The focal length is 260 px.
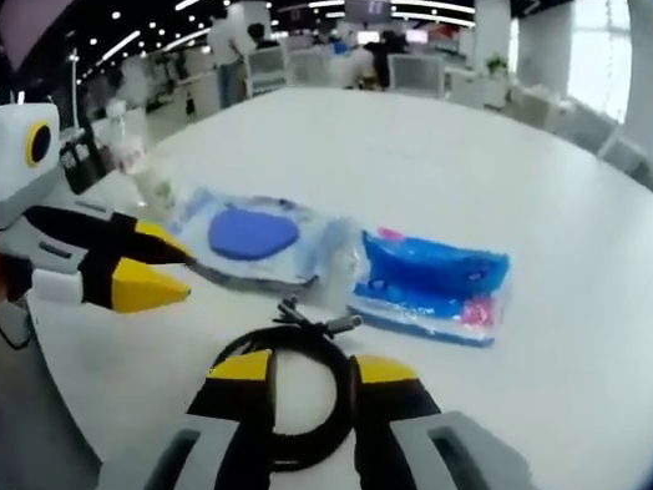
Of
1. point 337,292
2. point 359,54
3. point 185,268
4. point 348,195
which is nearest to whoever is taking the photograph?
point 337,292

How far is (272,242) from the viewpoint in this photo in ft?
0.872

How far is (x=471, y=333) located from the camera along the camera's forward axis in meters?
0.186

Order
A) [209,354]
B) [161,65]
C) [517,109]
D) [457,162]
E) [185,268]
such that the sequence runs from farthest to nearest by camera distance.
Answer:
[161,65], [517,109], [457,162], [185,268], [209,354]

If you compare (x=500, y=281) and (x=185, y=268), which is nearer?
(x=500, y=281)

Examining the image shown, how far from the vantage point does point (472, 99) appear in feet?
7.132

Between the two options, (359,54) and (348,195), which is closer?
(348,195)

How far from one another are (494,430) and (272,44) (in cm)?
325.4

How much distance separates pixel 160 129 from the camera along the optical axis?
3.527m

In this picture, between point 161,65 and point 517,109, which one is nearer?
point 517,109

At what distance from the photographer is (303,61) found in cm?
215.8

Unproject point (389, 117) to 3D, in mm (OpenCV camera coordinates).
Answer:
(167, -328, 618)

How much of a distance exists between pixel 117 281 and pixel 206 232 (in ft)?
0.615

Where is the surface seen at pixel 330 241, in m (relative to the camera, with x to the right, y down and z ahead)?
(0.004, -0.004, 0.252)

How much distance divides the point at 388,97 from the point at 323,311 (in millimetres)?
869

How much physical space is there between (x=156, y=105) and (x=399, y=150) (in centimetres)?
523.8

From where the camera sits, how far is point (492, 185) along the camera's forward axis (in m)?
0.362

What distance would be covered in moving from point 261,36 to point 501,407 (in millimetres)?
3339

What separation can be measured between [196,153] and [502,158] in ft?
2.156

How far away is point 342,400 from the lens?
0.155 m

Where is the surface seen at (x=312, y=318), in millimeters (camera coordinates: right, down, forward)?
(-11, 60, 210)

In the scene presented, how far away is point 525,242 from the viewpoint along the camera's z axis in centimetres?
26.2

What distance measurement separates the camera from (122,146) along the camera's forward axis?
0.289 metres
